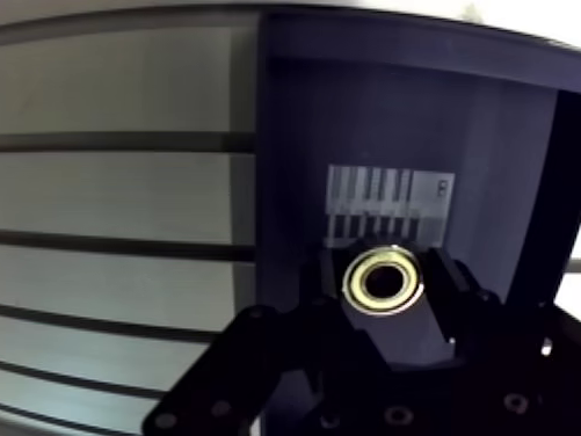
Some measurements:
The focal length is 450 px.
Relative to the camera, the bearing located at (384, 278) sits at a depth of 0.180 m.
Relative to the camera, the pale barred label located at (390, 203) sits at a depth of 0.173 m.
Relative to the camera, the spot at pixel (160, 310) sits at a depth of 0.209 m.
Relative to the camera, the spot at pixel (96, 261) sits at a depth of 0.199 m.
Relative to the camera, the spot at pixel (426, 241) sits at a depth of 0.180 m.
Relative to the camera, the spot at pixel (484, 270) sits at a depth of 0.186 m.
